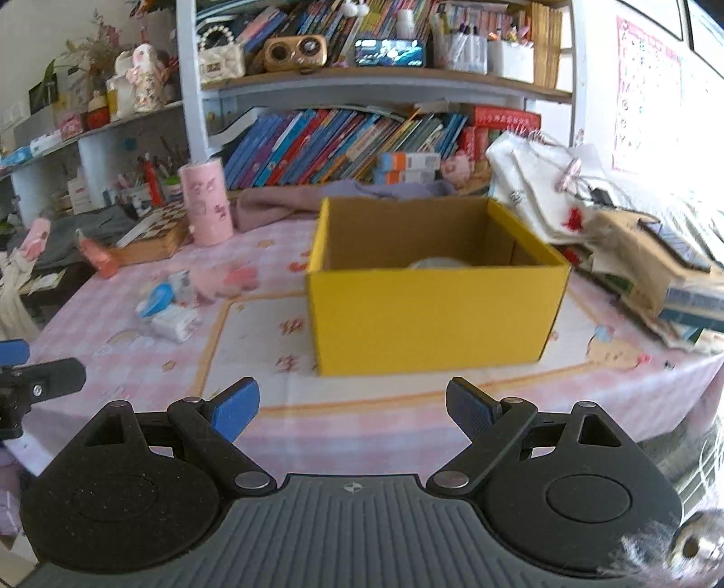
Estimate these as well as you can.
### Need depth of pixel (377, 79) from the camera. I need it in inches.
26.3 inches

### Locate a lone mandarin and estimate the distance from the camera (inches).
I can't tell, because I don't see any lone mandarin.

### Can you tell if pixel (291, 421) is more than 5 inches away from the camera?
yep

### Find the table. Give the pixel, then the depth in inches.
(362, 425), 10.9 inches

